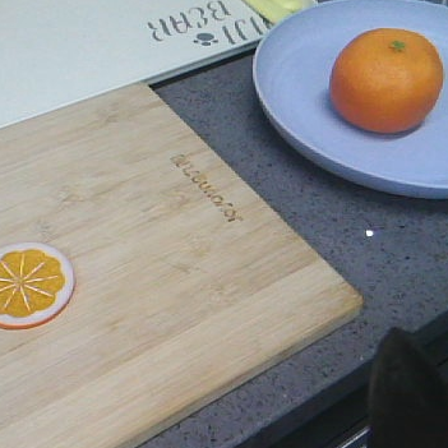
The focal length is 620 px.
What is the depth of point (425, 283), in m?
0.368
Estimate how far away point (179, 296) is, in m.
0.346
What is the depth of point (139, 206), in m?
0.388
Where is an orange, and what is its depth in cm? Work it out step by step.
Location: (387, 73)
Endpoints: (386, 28), (386, 132)
Size in the image = 132 - 28 = 104 px
Real size: about 6.8 cm
Depth = focal length * real size / size in the image = 620 * 6.8 / 104 = 40.5 cm
